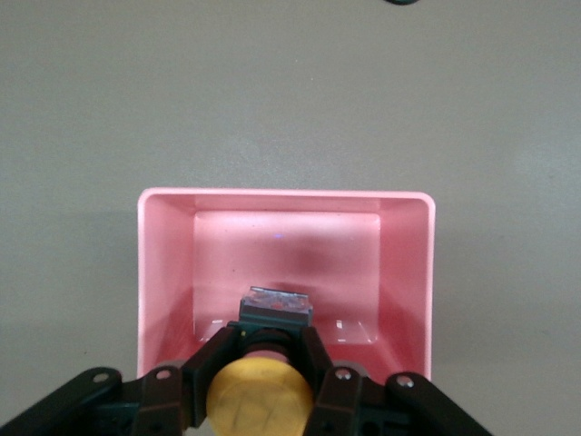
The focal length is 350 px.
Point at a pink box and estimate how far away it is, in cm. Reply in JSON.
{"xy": [286, 246], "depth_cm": 23.8}
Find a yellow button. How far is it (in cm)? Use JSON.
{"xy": [258, 399], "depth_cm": 12.0}
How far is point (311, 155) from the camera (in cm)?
24.0
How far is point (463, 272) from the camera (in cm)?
24.4
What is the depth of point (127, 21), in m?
0.236
